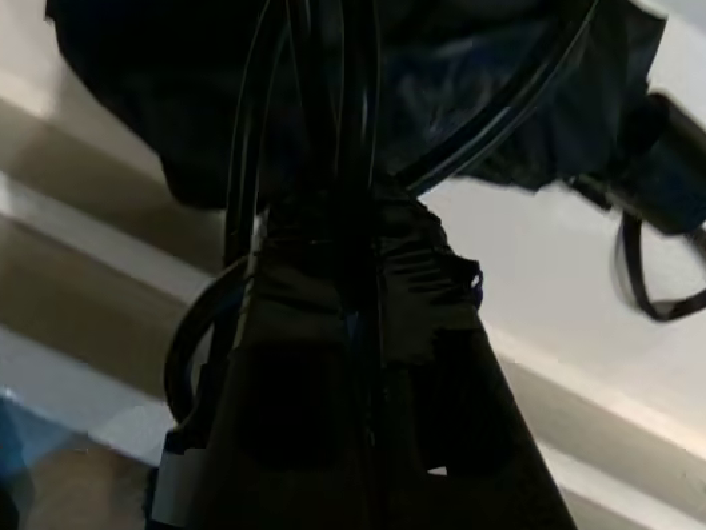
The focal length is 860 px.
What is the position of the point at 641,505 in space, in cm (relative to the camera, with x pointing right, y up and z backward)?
(10.2, -8.6, -32.0)

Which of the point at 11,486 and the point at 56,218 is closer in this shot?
the point at 56,218

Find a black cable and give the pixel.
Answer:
(578,20)

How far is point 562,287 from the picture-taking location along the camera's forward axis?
0.350 metres

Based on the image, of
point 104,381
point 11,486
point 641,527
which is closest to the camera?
point 104,381

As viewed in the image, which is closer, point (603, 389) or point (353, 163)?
point (353, 163)

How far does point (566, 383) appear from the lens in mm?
369

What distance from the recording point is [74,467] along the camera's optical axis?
66.9cm

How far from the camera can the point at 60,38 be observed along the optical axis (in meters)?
0.241

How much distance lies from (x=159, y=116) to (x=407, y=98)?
7.2cm

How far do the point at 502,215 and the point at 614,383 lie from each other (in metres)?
0.093

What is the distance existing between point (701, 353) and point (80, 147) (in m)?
0.260

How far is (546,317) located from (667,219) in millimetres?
70

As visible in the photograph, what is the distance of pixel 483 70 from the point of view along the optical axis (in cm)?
23.1

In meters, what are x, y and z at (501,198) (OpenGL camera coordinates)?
(0.055, 0.025, -0.332)

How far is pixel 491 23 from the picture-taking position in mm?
226

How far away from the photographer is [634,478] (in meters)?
0.334

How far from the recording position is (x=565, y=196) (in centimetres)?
33.4
